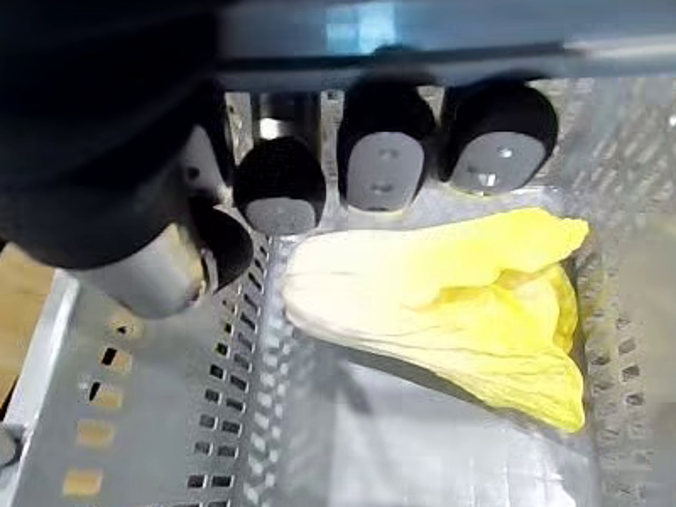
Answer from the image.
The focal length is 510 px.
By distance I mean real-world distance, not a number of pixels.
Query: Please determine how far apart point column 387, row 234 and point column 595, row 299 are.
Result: 12.5 cm.
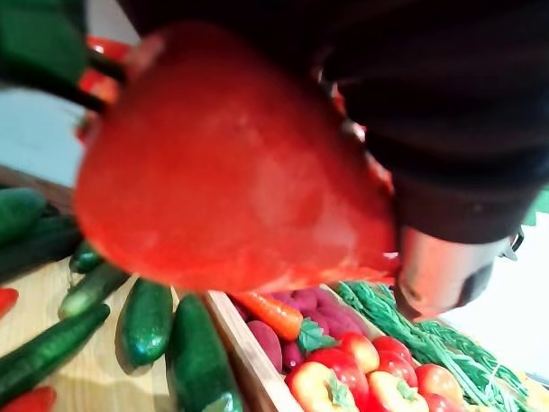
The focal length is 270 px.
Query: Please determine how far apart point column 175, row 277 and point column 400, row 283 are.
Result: 7.8 cm.
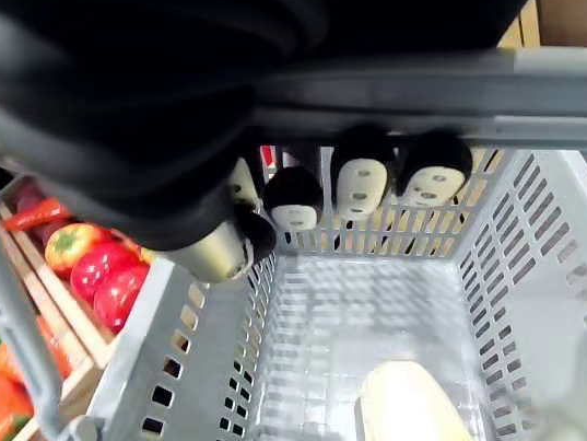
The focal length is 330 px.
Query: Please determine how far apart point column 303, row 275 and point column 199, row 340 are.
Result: 19.5 cm.
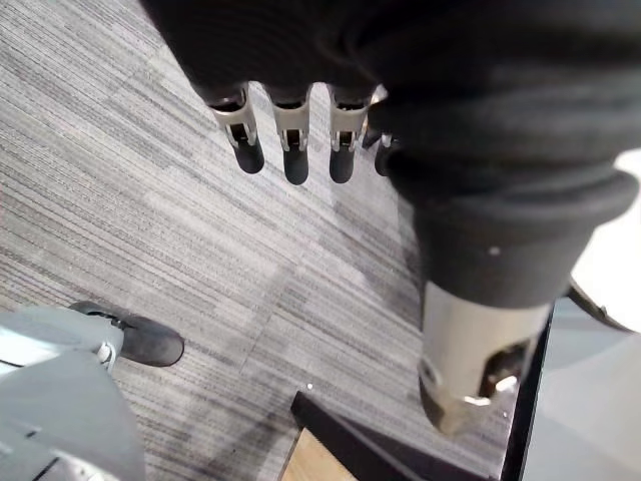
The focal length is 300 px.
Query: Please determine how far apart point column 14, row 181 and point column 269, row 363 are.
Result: 52.3 cm.
